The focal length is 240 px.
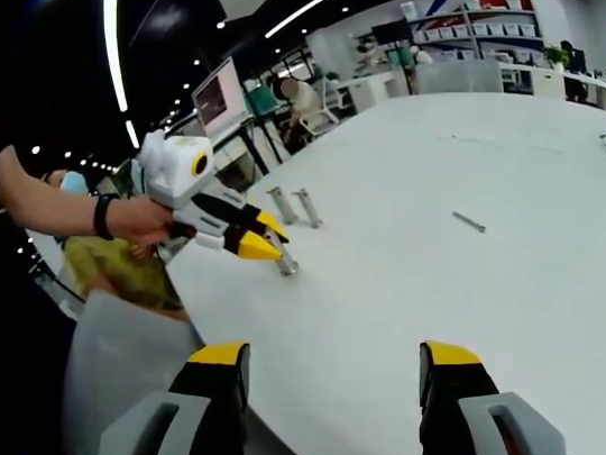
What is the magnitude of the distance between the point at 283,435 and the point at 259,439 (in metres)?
0.025

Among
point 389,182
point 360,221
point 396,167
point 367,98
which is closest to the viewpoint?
point 360,221

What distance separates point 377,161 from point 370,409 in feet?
1.439

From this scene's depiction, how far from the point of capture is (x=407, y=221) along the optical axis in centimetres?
28.2

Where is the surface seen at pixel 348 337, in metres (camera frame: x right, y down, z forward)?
(0.040, 0.100, 0.196)

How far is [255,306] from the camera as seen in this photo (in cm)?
28.3

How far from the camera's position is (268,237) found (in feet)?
0.868

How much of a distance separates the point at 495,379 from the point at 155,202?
365 millimetres

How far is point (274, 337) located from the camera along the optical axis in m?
0.232

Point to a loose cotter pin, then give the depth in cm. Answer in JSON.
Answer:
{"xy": [469, 223], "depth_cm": 23.0}

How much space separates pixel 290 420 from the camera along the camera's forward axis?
151mm

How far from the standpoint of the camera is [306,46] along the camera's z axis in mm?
4239

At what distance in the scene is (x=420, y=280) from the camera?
208mm

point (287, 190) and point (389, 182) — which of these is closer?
point (389, 182)

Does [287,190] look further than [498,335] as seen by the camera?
Yes

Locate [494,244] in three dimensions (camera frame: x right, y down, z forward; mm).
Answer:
(200, 15, 191)

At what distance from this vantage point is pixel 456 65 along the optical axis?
0.711 m

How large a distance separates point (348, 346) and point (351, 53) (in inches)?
224.12
